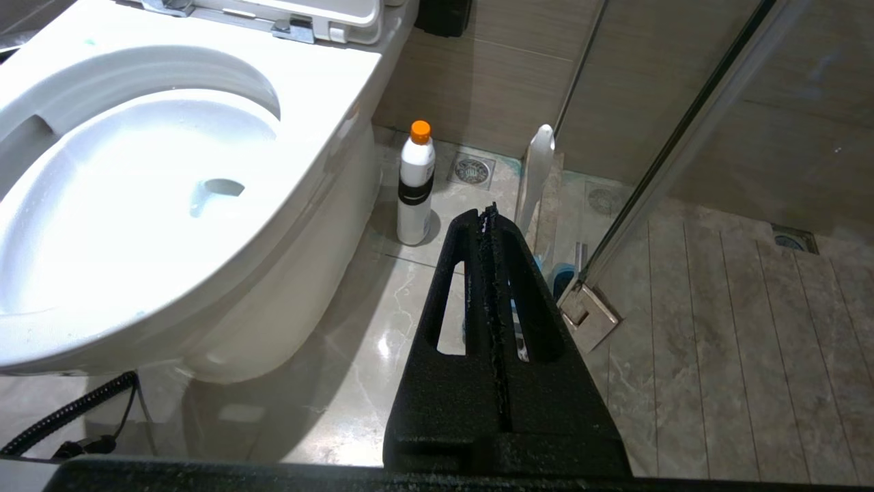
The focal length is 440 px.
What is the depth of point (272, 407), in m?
0.701
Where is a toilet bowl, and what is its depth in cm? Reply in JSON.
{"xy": [130, 199], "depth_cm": 57.8}
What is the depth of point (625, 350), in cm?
78.6
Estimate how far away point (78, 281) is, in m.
0.475
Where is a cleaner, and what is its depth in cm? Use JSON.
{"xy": [416, 184], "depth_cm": 76.8}
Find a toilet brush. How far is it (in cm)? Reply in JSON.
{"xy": [536, 171], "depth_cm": 49.4}
